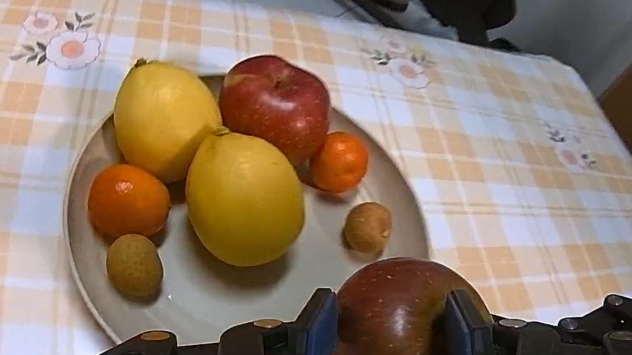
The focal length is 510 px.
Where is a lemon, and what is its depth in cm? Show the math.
Pixel: (243, 191)
Opposite edges: (228, 263), (261, 139)
Apparent size = √((261 - 228)² + (263 - 139)²) = 128 px
Real size ≈ 6.0 cm
Distance from the camera = focal length × real size / apparent size = 510 × 6.0 / 128 = 23.9 cm
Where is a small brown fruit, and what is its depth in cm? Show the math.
Pixel: (367, 225)
Opposite edges: (362, 252), (372, 202)
Apparent size = √((372 - 362)² + (252 - 202)²) = 51 px
Real size ≈ 2.8 cm
Distance from the camera = focal length × real size / apparent size = 510 × 2.8 / 51 = 28.0 cm
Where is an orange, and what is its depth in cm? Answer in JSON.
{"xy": [129, 201], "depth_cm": 21.3}
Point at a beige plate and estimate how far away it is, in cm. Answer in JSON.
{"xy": [208, 296], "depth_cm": 23.6}
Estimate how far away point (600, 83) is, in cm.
135.1
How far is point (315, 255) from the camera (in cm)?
27.7
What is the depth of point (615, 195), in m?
0.462
